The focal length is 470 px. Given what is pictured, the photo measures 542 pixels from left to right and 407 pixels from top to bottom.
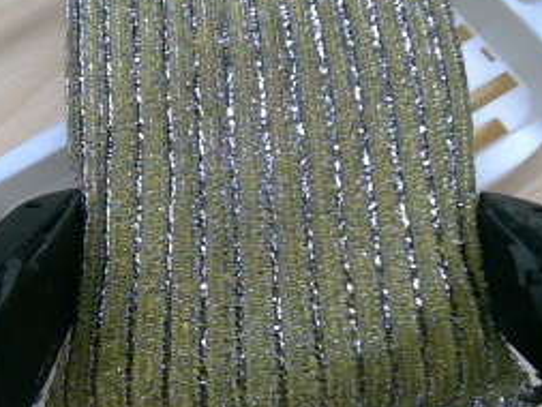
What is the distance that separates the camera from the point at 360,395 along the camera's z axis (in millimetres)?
77

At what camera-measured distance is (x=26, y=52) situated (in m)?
0.143

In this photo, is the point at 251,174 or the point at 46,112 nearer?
the point at 251,174

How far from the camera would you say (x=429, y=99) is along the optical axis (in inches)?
3.41

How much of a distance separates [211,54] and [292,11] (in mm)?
18

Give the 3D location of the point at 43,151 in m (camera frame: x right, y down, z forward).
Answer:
(-0.055, -0.013, 0.108)

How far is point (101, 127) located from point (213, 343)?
0.043m

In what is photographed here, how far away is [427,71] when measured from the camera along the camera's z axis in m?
0.088

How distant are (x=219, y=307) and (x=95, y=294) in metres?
0.022

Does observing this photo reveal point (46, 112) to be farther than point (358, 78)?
Yes

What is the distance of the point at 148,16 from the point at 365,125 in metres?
0.046

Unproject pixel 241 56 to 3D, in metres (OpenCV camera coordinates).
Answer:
(-0.006, -0.027, 0.086)

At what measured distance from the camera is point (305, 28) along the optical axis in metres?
0.088

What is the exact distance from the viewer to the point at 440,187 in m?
0.084

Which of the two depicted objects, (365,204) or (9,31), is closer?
(365,204)

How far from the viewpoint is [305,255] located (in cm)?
8.0

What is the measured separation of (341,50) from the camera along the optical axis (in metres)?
0.087
